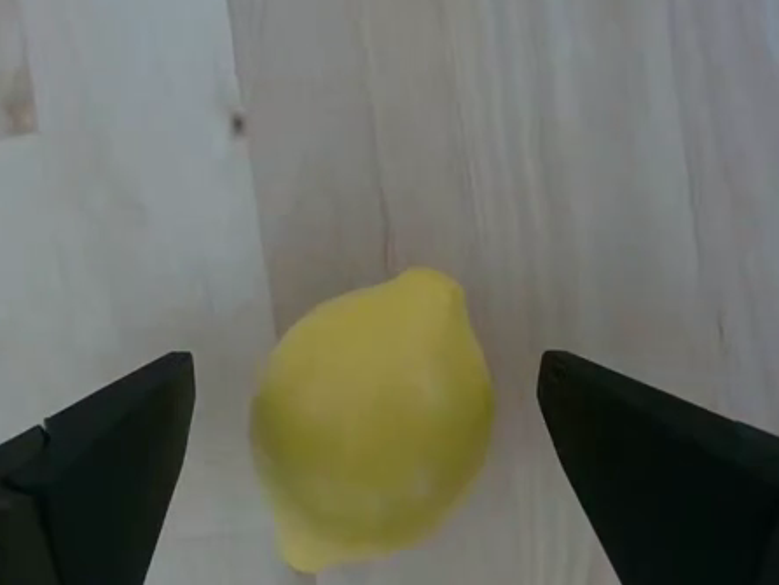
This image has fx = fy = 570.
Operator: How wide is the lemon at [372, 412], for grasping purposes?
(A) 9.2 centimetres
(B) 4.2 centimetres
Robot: (B) 4.2 centimetres
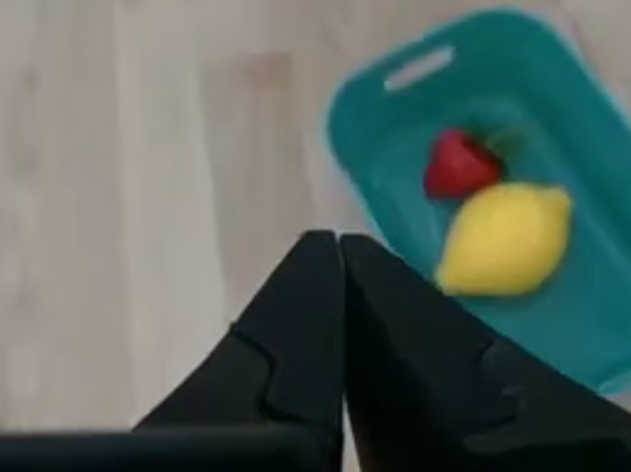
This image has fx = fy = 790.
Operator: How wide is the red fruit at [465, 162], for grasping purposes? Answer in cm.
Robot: 3.1 centimetres.
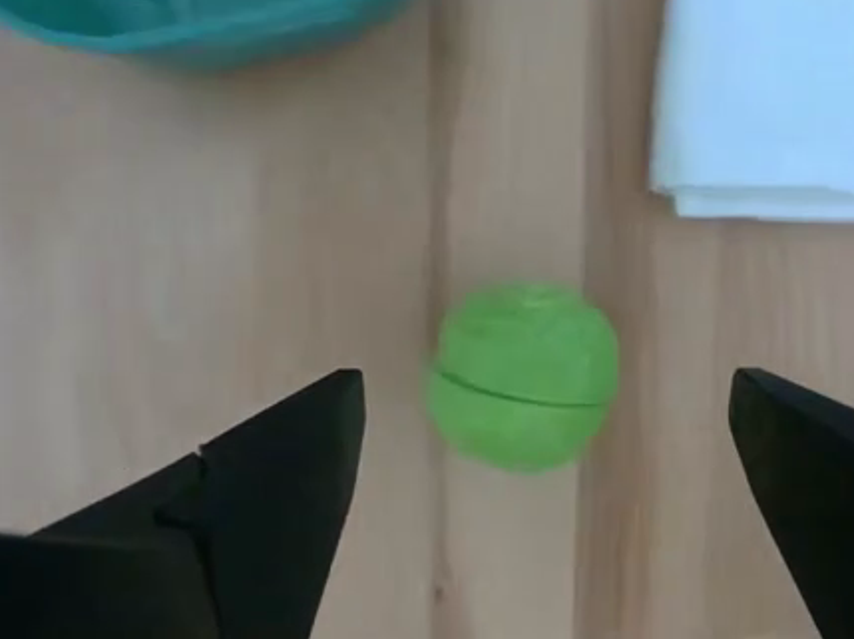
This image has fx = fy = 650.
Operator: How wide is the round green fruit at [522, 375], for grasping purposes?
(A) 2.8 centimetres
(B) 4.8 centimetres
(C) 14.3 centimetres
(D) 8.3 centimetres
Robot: (B) 4.8 centimetres
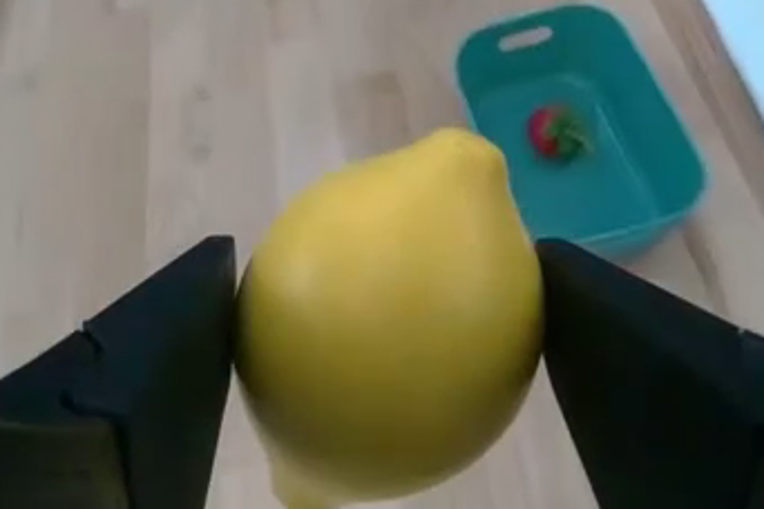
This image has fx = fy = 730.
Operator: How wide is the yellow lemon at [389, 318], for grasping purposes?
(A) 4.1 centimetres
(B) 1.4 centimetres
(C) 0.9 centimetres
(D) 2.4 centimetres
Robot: (A) 4.1 centimetres
